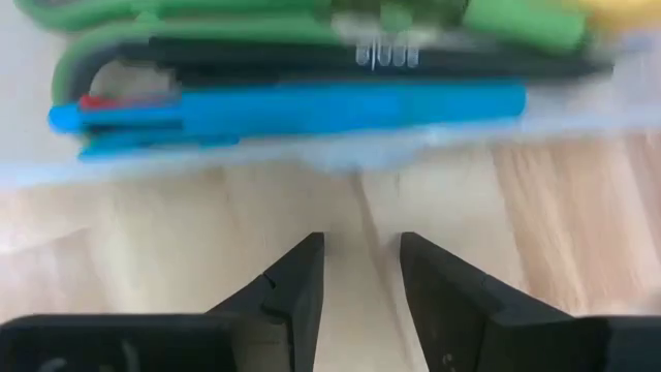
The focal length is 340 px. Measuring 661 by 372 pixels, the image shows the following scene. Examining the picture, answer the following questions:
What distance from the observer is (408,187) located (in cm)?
11.3

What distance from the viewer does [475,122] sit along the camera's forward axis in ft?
0.353

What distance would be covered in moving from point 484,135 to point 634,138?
50 mm

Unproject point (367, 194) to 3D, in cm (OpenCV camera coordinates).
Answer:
(1.2, 0.3, 11.3)

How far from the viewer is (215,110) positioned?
10.1 cm

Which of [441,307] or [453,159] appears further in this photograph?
[453,159]

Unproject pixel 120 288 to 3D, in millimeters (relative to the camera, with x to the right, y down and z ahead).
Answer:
(-73, 35, 115)

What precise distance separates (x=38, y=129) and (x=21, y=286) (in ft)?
0.180

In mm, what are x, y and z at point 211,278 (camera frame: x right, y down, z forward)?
(-41, 31, 114)

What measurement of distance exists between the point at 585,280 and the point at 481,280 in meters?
0.067

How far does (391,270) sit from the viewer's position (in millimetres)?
113

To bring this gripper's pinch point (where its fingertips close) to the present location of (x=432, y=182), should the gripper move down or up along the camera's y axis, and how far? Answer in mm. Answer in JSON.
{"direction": "up", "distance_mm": 20}

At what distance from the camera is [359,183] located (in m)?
0.113

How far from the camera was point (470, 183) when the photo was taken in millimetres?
113

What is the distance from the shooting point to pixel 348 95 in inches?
3.95

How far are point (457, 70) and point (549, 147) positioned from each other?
4.1cm

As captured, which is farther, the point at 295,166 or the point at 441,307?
the point at 295,166

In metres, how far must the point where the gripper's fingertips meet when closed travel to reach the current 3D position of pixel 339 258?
0.010

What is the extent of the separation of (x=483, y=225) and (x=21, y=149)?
162mm

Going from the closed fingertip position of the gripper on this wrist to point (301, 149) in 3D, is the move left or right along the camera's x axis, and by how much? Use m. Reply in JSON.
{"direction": "left", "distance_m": 0.021}

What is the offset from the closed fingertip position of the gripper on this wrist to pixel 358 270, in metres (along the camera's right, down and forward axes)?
(-0.001, 0.009, 0.004)

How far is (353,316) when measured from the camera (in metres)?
0.113

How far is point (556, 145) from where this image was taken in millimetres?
112

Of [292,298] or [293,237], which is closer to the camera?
[292,298]

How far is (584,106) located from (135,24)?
0.152 meters
